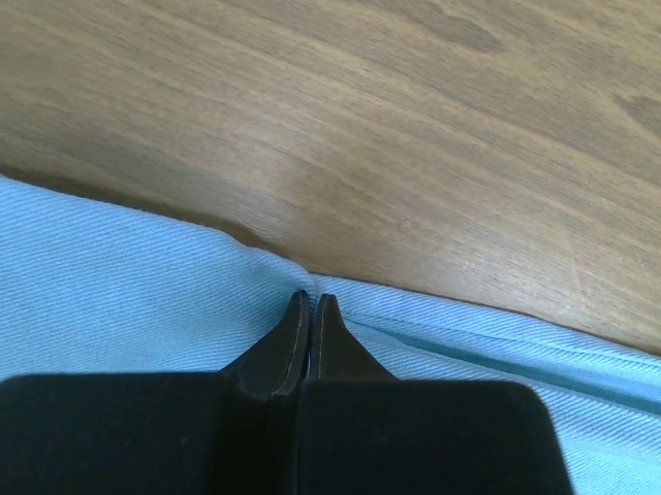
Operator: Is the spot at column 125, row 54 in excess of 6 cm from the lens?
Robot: Yep
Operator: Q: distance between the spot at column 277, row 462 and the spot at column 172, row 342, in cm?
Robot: 11.6 cm
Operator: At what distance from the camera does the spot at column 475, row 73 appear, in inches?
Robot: 6.0 in
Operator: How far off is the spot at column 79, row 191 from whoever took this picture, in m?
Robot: 0.156 m
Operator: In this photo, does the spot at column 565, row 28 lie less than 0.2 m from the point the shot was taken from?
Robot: Yep
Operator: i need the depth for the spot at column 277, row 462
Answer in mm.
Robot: 60 mm
